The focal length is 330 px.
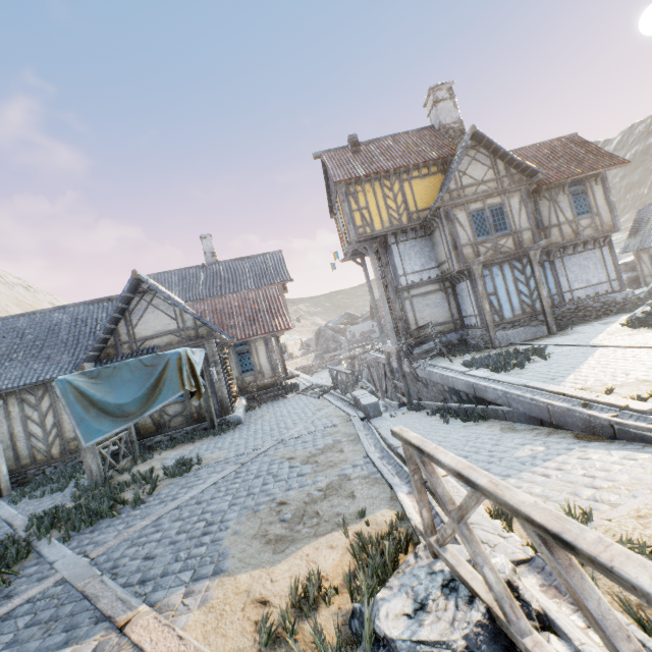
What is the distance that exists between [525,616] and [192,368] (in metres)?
8.90

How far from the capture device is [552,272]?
16.7m

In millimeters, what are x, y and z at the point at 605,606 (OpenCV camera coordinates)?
(1232, 1237, 1437)

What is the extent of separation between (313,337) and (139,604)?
6338 cm

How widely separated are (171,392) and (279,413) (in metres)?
4.72

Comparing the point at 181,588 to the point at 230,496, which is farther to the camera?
the point at 230,496

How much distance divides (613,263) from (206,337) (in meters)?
20.0

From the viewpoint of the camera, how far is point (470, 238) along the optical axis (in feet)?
50.0

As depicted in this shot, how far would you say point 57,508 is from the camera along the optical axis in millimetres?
6789

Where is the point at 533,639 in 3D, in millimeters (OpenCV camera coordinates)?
(1254, 1895, 1972)

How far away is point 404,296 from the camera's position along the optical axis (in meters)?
17.5

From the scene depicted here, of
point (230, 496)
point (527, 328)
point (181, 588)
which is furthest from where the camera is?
point (527, 328)

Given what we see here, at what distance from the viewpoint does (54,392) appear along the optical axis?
11.9m

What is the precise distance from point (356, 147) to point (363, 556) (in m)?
19.8

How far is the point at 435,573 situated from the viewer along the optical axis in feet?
9.39

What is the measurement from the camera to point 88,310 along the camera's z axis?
13.9 m

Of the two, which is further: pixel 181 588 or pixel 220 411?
pixel 220 411

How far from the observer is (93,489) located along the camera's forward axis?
852cm

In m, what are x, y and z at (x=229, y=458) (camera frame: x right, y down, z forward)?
(-2.48, 3.43, 8.41)

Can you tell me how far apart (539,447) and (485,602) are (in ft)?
14.4

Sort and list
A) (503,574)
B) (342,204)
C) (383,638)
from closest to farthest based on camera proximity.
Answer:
(383,638), (503,574), (342,204)

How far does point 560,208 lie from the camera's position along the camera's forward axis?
1619cm
